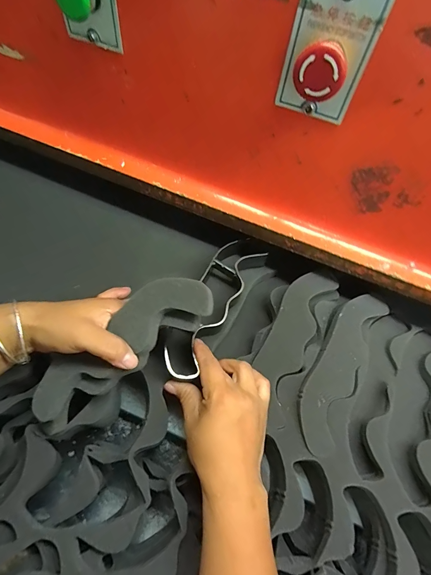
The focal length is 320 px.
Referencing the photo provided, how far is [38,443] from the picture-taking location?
322mm

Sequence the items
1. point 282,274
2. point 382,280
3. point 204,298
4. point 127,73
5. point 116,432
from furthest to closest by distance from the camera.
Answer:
point 282,274 > point 116,432 > point 382,280 > point 127,73 > point 204,298

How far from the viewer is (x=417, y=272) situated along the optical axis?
35.3 cm

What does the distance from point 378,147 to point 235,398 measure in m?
0.258

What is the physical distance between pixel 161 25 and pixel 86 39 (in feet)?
0.272

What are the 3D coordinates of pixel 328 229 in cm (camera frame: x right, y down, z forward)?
(13.1, -6.7, 36.5)

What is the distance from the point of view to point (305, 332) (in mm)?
382

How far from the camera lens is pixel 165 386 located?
0.340m

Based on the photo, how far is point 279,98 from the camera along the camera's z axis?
27.8 cm

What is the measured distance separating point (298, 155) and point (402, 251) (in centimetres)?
15.7

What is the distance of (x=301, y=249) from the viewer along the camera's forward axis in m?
0.377

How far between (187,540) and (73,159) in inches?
18.12

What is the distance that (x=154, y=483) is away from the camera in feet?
1.048

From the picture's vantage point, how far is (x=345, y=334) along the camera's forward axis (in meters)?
0.373

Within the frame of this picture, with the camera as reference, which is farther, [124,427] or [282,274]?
[282,274]

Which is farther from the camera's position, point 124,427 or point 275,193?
point 124,427

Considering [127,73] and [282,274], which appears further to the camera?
[282,274]

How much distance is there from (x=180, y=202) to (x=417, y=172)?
25.5cm

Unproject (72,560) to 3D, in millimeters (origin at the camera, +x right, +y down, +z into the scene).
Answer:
(-126, 240, 277)

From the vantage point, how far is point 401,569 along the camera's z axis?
0.928ft

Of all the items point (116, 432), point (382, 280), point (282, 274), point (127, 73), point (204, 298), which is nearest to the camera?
point (204, 298)

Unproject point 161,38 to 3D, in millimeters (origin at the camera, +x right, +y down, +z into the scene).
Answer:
(-48, -224, 284)

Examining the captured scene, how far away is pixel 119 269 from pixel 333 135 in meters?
0.343
